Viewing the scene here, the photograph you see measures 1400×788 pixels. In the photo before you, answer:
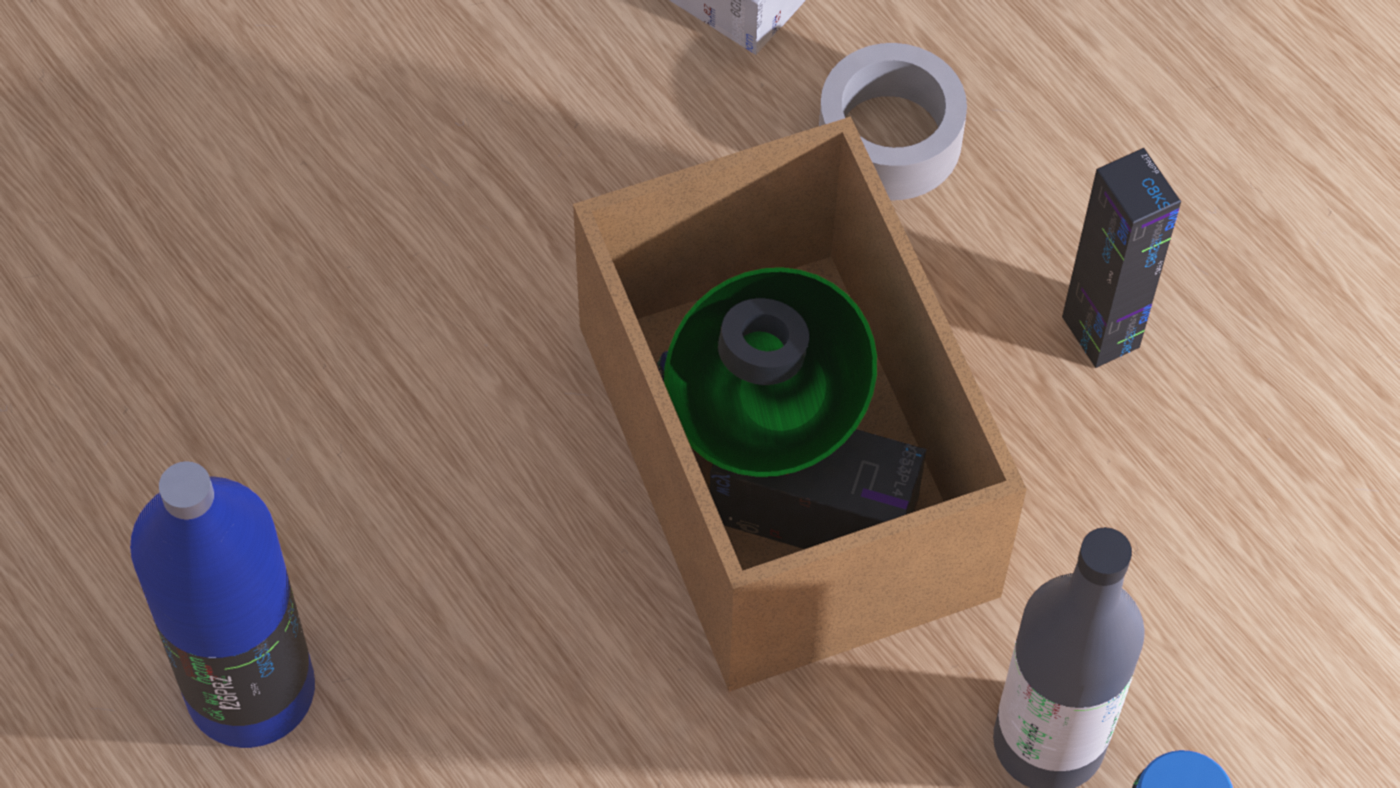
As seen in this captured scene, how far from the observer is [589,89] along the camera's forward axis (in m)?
2.282

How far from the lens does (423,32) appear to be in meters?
2.304

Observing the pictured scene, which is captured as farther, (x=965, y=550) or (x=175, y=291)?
(x=175, y=291)

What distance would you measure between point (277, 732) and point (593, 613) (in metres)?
0.228

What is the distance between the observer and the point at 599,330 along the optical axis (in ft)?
6.895

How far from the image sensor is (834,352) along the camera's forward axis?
6.731ft

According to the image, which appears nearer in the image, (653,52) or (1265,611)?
(1265,611)

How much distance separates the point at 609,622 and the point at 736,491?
127 millimetres

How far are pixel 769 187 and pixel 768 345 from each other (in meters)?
0.112

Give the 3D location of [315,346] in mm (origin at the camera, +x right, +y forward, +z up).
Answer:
(-275, 2178, 34)

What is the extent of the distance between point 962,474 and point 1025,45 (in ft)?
1.358

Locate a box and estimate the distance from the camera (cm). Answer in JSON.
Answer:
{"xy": [1120, 256], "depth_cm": 204.1}

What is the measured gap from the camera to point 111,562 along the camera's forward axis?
2098 mm

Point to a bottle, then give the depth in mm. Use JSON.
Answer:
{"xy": [223, 607], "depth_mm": 1836}

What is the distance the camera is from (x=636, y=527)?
2.114m

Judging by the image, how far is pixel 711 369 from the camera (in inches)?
81.25

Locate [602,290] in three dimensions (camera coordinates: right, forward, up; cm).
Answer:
(-6.5, 203.3, 6.9)

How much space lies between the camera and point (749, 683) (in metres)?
2.058
